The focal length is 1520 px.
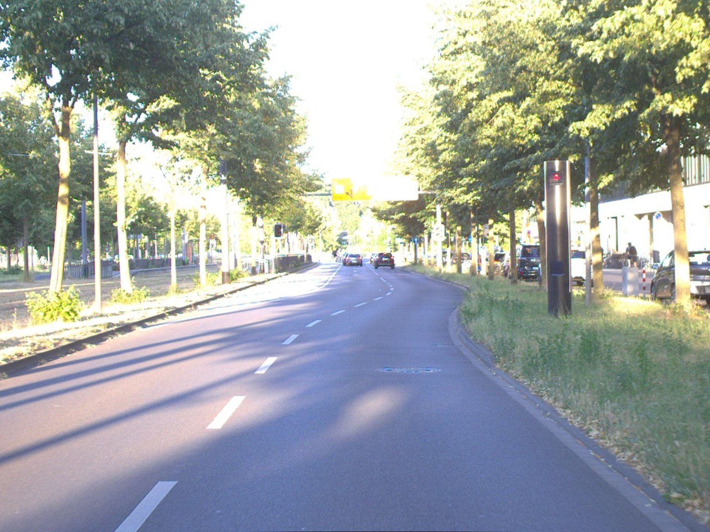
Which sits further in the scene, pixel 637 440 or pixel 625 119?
pixel 625 119

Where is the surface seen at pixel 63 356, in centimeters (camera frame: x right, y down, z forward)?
(-410, 126, 2144)

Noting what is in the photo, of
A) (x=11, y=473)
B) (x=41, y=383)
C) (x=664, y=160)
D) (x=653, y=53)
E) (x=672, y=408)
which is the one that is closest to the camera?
(x=11, y=473)

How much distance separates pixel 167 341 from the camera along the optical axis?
27.4 metres

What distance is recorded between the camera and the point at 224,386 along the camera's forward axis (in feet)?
59.7

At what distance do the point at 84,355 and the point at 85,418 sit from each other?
834 centimetres

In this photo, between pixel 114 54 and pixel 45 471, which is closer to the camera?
pixel 45 471

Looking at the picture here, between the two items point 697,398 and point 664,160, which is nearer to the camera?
point 697,398

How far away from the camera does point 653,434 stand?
37.9 feet

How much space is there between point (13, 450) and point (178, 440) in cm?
143

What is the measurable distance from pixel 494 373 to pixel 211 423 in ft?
22.4

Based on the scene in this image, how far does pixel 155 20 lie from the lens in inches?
1106

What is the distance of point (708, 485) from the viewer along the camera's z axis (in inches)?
348

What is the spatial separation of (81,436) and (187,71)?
17314mm

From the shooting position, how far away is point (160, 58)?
30122 mm

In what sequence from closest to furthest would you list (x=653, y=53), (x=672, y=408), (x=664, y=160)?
(x=672, y=408)
(x=653, y=53)
(x=664, y=160)

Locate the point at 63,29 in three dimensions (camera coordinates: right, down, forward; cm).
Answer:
(-513, -415, 2679)

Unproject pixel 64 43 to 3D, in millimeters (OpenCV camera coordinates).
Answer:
(-5236, -3984, 27388)

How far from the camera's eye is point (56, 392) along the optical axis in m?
17.5

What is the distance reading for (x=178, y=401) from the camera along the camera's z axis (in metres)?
16.2

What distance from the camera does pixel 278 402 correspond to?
16.0 metres

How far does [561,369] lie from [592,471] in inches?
237

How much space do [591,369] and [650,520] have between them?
8074 millimetres
